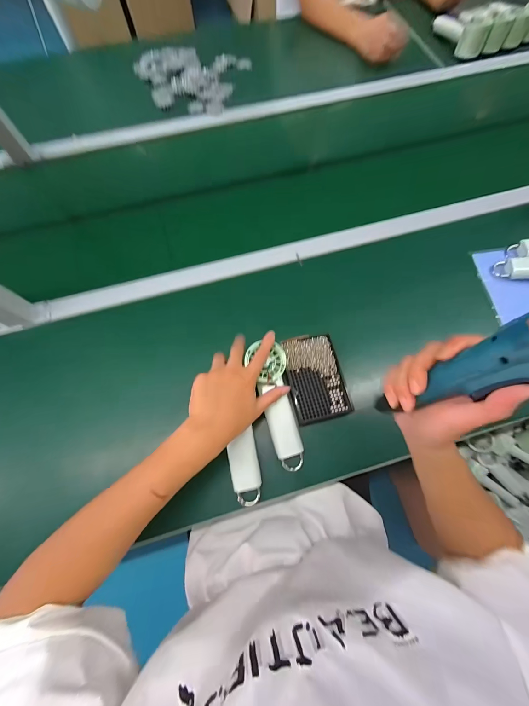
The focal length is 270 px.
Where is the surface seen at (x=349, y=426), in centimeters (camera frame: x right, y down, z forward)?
(15.6, 13.5, 49.7)

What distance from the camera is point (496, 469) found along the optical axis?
80.1cm

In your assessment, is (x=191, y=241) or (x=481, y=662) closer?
(x=481, y=662)

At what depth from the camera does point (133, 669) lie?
0.820 ft

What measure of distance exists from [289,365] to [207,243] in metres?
0.807

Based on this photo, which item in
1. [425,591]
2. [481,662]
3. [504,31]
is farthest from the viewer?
[504,31]

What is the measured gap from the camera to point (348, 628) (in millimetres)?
254

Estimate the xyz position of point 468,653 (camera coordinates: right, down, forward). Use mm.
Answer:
(156, 230, 208)

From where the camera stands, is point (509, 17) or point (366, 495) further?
point (509, 17)

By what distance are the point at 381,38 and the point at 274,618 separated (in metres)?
1.175

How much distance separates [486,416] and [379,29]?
0.982m

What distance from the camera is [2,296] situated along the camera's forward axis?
463mm

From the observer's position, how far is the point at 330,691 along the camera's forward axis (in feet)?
0.668

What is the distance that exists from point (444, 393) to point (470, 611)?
191 millimetres

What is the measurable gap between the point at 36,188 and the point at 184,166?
1.336 feet

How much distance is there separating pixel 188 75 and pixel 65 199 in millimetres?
459

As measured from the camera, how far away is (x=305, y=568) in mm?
372

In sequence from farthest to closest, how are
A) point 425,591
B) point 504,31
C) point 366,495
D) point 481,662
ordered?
point 504,31
point 366,495
point 425,591
point 481,662

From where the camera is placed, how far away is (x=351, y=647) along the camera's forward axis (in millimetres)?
235

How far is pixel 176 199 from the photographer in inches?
36.18

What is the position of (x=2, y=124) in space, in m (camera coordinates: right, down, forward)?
(-0.554, -0.483, 0.575)

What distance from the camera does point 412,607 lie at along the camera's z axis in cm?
26.6

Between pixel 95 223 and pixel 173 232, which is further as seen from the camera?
pixel 173 232
